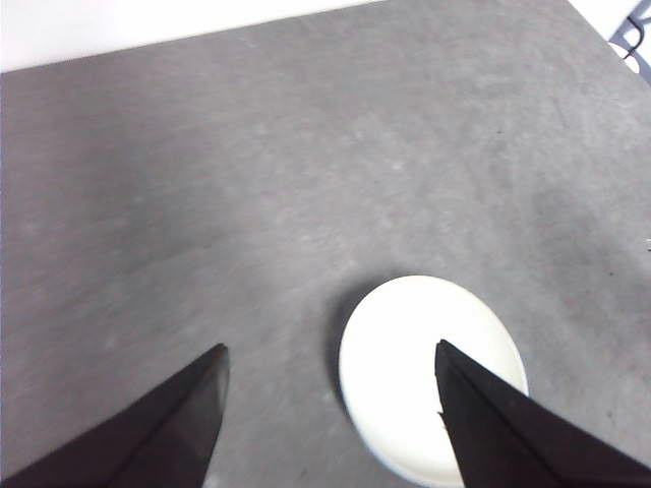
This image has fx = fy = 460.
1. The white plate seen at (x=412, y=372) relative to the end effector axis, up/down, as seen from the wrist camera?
down 0.22 m
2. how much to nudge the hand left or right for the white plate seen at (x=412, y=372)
right 0.08 m
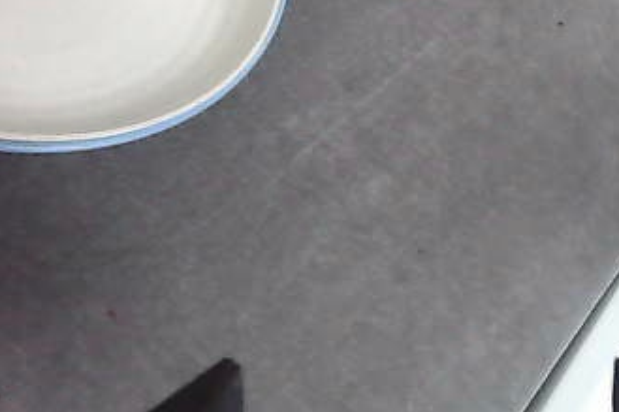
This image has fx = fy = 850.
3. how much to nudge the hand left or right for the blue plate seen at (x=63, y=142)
left 0.11 m
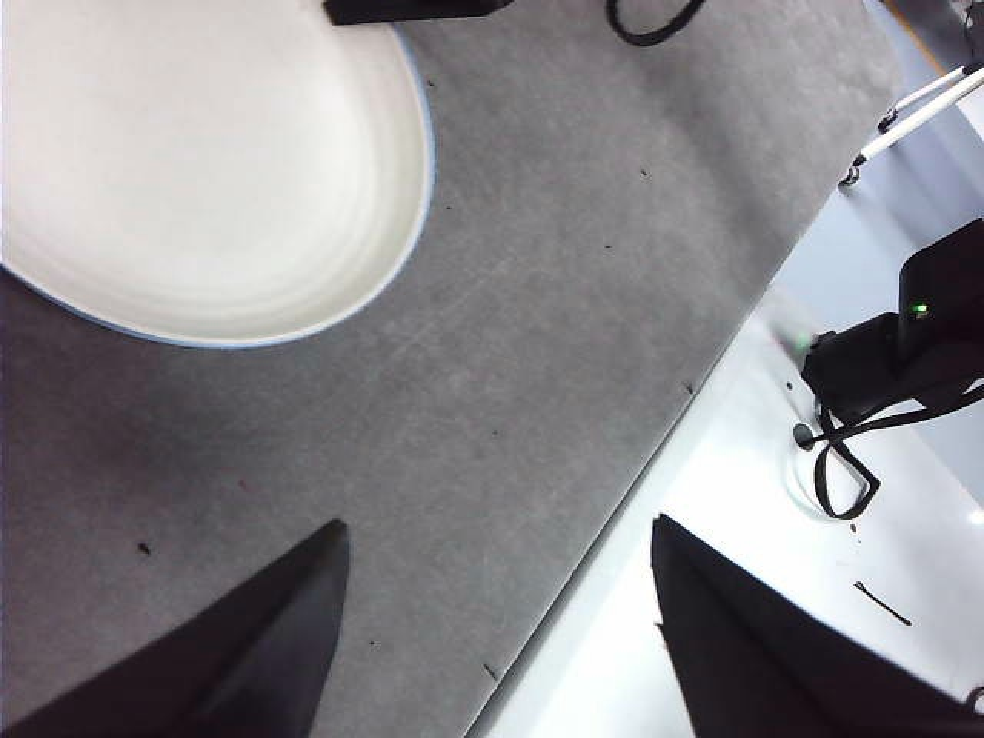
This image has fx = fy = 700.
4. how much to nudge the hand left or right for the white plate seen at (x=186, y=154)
left 0.13 m
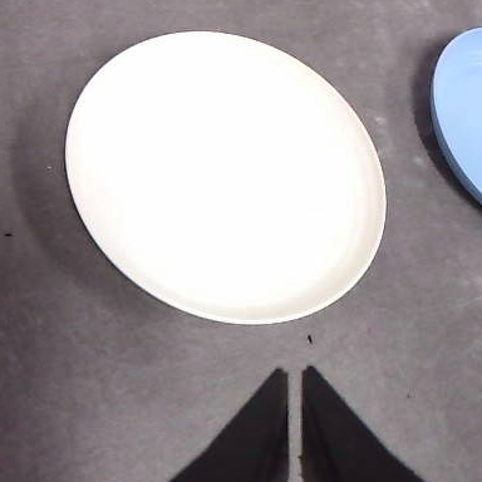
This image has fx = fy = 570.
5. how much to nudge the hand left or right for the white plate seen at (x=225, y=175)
left 0.05 m
